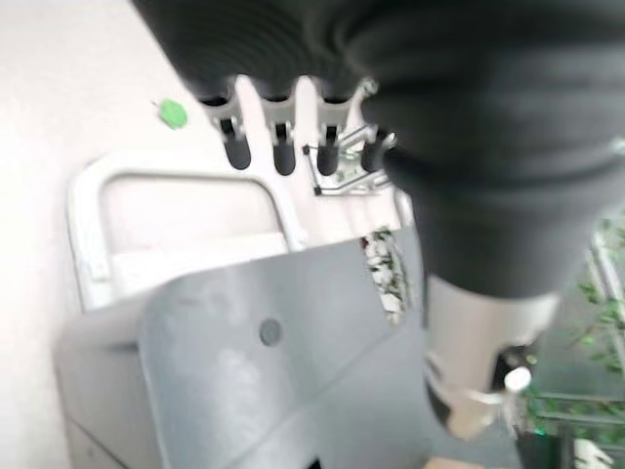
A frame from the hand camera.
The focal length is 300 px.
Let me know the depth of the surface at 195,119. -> 32.9 inches
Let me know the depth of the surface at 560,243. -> 2.4 inches
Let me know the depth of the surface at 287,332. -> 10.6 inches
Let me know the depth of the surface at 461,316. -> 3.2 inches
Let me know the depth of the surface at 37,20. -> 24.5 inches
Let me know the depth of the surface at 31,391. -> 17.8 inches
